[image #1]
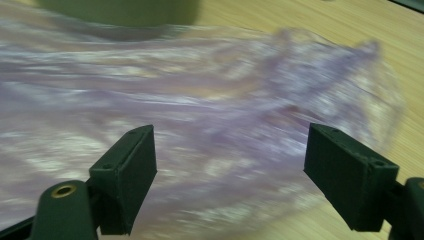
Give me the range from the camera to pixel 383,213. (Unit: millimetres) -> Around 66 millimeters
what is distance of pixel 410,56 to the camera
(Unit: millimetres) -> Around 256 millimeters
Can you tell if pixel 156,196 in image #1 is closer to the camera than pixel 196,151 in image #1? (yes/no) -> Yes
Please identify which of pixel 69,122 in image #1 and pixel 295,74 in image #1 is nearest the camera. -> Pixel 69,122 in image #1
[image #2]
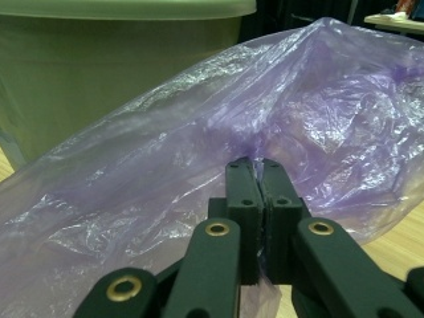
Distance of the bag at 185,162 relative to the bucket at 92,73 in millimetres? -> Around 73 millimeters
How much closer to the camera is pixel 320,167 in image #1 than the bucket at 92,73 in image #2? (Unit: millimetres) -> 72 millimeters
